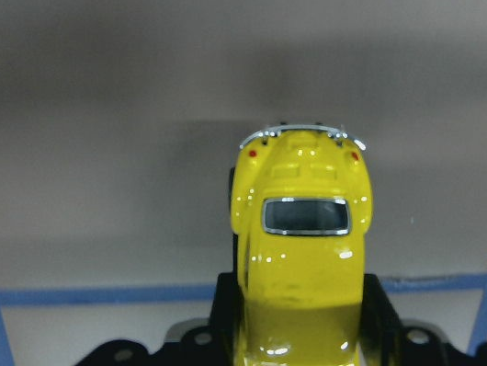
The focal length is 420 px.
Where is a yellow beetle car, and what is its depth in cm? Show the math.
Pixel: (301, 210)
Opposite edges: (237, 245), (363, 245)
Apparent size = 363 - 237 = 126 px
True size ≈ 4.0 cm
Depth = focal length * true size / apparent size = 420 * 4.0 / 126 = 13.3 cm
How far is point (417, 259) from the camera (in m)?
0.209
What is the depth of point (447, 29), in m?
0.166
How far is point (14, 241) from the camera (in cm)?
18.8
